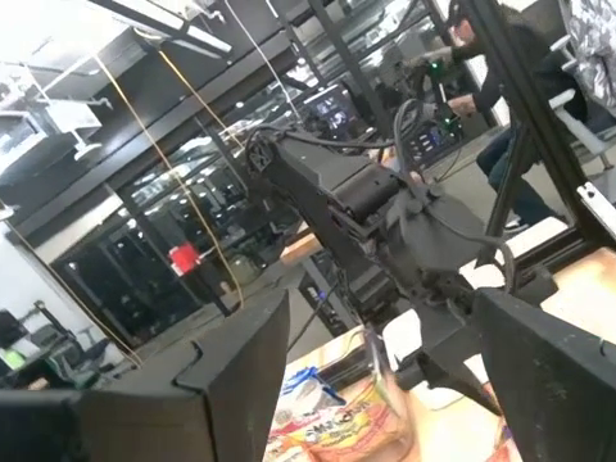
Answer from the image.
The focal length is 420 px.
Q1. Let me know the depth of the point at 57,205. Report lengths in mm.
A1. About 4771 mm.

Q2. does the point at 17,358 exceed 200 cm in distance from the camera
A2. Yep.

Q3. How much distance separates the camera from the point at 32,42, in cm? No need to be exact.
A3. About 346 cm.

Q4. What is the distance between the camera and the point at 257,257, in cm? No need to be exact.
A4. About 489 cm.

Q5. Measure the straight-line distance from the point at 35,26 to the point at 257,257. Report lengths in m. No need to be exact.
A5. About 2.82 m.

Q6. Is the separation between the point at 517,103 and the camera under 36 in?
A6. Yep.

